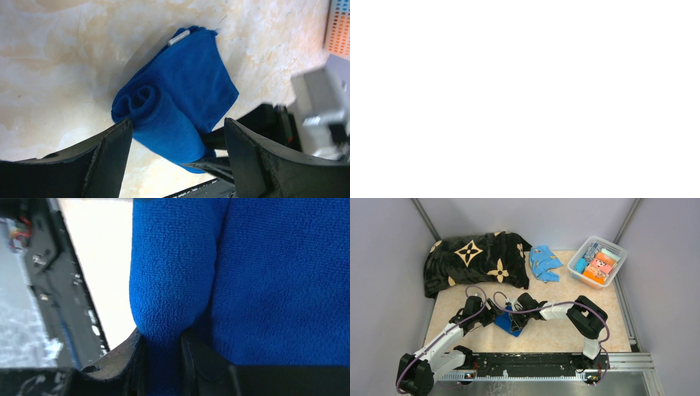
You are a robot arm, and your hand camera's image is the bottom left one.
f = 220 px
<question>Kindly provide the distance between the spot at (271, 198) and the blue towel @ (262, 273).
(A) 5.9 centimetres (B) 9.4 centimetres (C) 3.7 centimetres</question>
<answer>(C)</answer>
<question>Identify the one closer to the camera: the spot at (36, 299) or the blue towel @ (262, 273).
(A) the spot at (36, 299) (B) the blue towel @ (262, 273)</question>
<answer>(B)</answer>
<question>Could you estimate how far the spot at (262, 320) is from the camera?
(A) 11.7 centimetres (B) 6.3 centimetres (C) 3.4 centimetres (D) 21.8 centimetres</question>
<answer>(A)</answer>
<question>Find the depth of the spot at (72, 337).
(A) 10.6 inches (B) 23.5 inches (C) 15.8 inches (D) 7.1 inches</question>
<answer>(A)</answer>
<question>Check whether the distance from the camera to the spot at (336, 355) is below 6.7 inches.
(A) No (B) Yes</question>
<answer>(B)</answer>
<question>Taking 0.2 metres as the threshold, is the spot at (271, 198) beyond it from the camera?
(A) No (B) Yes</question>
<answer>(A)</answer>
